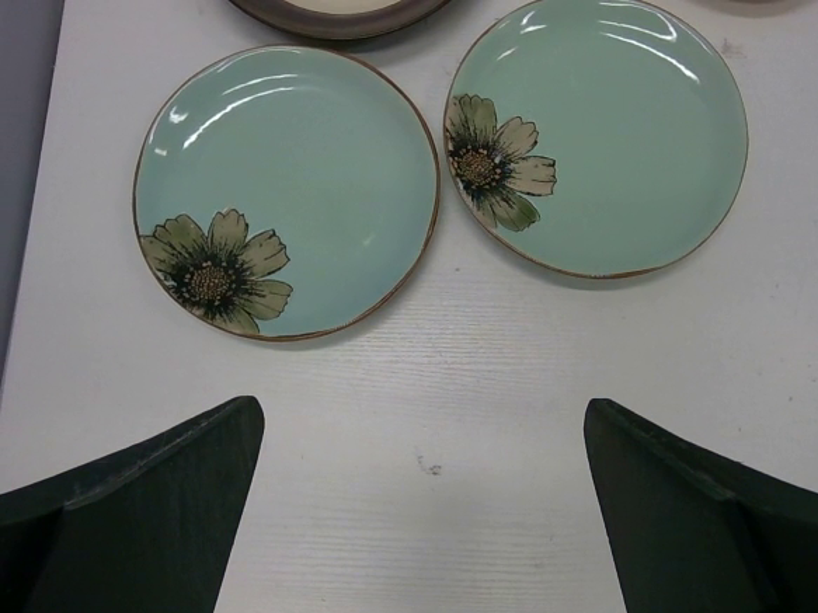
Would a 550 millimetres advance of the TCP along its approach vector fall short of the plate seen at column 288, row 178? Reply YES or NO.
NO
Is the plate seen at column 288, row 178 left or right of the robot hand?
Left
